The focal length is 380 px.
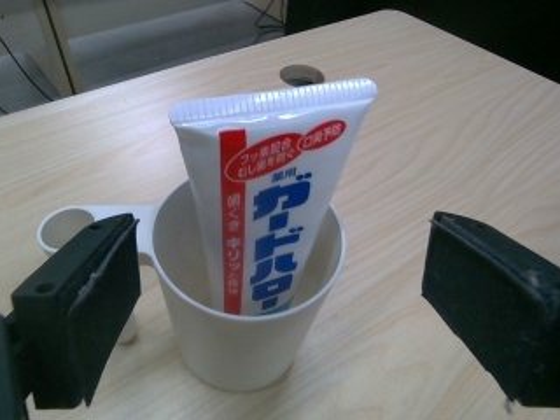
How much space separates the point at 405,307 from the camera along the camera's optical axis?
0.805ft

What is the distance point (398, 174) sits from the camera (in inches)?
12.88

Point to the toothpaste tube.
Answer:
[272, 200]

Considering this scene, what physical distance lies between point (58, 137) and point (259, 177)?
273 mm

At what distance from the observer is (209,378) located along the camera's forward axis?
187mm

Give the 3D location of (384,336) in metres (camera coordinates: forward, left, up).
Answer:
(0.230, -0.061, -0.075)

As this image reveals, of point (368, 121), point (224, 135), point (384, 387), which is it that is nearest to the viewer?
point (224, 135)

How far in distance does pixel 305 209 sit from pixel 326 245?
1.43 inches

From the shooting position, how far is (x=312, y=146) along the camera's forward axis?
0.380 ft

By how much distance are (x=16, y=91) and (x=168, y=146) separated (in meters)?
1.337

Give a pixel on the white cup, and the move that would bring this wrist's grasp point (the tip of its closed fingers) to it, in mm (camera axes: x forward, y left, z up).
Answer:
[247, 350], offset (32, 12, -47)

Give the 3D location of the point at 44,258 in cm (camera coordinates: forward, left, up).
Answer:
(23.4, 15.3, -3.1)

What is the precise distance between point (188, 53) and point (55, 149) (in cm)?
158.6

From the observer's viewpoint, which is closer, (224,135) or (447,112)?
(224,135)

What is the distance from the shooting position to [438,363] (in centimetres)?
22.4

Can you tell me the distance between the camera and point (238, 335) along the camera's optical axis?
0.132 m

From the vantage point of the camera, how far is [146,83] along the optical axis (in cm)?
37.7

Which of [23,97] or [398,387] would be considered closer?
[398,387]

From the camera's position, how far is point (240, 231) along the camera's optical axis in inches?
5.08
